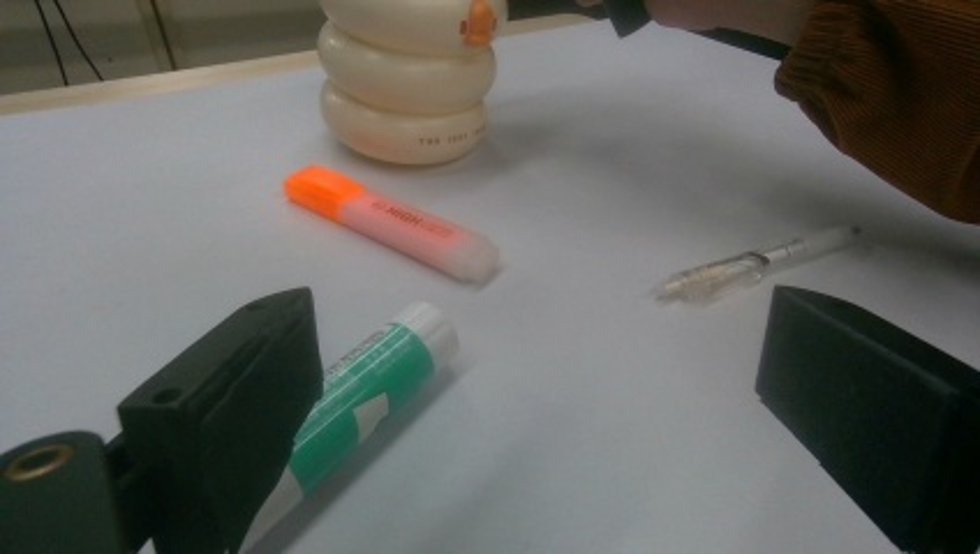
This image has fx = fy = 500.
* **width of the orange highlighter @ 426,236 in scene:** 2.2 centimetres
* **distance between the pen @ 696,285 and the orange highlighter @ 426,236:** 12.9 centimetres
